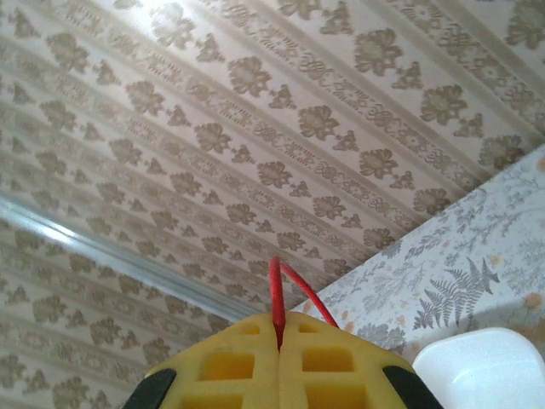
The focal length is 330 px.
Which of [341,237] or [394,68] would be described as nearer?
[394,68]

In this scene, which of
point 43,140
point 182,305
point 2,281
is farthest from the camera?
point 182,305

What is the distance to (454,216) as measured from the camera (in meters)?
0.589

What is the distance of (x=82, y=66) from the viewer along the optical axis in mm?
556

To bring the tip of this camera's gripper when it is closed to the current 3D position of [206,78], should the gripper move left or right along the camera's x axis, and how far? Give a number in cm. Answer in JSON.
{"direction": "left", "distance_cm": 11.3}

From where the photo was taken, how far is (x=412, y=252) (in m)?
0.636

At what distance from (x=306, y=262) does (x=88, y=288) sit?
553 millimetres

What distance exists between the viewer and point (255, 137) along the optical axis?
60.2 cm

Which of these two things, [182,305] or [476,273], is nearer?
[476,273]

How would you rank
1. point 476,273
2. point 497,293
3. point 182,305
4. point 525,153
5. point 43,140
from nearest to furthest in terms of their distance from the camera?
point 497,293 → point 476,273 → point 525,153 → point 43,140 → point 182,305

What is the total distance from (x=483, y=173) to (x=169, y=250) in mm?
729

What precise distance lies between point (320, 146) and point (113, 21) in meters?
0.382

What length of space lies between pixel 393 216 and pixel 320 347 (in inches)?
25.36

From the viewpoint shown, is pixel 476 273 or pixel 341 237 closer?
pixel 476 273

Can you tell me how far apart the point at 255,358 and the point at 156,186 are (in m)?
0.704

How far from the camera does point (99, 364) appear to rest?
2.473ft

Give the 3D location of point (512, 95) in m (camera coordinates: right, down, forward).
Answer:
(0.348, -0.159, 0.482)

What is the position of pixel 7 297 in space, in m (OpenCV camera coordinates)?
(-0.598, 0.209, 0.735)

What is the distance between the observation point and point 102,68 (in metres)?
0.554

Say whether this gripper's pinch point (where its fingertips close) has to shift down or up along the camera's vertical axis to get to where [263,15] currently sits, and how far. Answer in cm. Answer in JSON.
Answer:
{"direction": "up", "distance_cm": 30.0}

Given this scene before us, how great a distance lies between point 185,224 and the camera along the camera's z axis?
794 millimetres

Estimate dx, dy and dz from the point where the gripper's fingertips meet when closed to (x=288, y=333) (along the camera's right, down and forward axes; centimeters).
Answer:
(0.2, -0.6, -1.6)

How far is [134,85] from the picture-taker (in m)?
0.566

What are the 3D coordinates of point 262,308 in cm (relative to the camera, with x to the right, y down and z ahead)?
(-3.7, 31.6, 100.4)

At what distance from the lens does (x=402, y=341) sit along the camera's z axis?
0.553 meters

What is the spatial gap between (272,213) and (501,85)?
0.457 m

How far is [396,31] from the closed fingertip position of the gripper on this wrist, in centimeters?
47.8
